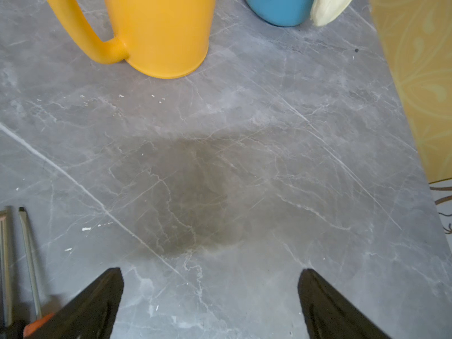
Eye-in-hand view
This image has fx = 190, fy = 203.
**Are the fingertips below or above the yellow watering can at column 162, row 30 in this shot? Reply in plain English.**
In the shot, the fingertips are below the yellow watering can at column 162, row 30.

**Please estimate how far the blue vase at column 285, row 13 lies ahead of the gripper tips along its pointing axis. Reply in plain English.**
To be level with the blue vase at column 285, row 13, the gripper must still advance 0.211 m.

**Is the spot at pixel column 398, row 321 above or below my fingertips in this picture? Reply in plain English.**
The spot at pixel column 398, row 321 appears below the fingertips in the picture.

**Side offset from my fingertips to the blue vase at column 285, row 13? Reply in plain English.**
The horizontal offset in the image from the tool tip to the blue vase at column 285, row 13 is 0.091 m right.

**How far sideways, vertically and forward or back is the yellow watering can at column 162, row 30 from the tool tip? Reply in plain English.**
From the current fingertip position, the yellow watering can at column 162, row 30 is reached by moving 0.034 m left, 0.113 m up and 0.114 m forward.

